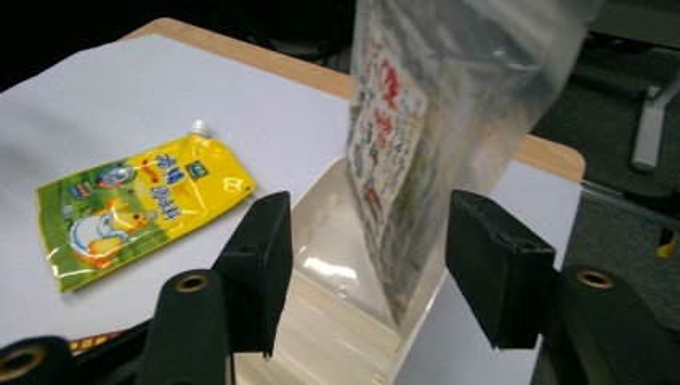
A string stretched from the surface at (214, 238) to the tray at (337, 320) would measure 6.1 inches.
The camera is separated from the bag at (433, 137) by 6.1 inches.
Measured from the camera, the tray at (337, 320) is 11.6 inches away.
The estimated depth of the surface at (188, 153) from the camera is 16.5 inches.
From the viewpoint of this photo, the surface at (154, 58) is 22.6 inches away.
